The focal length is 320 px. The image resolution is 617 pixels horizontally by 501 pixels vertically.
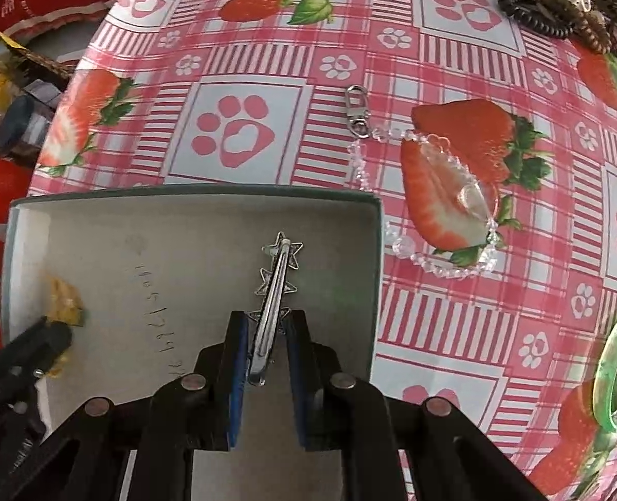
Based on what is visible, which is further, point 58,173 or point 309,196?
point 58,173

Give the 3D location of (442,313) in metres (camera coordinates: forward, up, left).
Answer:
(0.132, -0.028, -0.061)

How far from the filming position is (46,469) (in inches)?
1.48

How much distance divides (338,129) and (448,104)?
0.062 meters

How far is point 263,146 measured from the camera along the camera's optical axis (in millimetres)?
154

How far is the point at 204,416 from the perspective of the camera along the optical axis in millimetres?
70

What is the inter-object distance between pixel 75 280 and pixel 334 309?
154 mm

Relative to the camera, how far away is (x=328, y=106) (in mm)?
151

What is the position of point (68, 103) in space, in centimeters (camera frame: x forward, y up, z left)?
(15.8, 10.6, 16.7)

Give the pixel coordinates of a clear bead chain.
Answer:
[428, 200]

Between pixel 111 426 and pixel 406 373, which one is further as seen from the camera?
pixel 406 373

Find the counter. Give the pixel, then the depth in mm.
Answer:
[253, 46], 163 mm

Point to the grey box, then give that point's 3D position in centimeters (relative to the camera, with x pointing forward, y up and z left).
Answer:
[191, 200], at (12.9, 2.2, 5.0)

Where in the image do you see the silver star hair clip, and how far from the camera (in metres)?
(276, 288), 0.132 metres

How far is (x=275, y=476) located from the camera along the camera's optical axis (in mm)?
128

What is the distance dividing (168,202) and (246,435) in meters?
0.117

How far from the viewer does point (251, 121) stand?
6.18 inches

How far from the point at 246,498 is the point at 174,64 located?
269 mm

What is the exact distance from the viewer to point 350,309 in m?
0.132

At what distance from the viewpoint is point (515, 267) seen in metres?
0.128

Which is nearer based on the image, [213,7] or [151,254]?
[151,254]
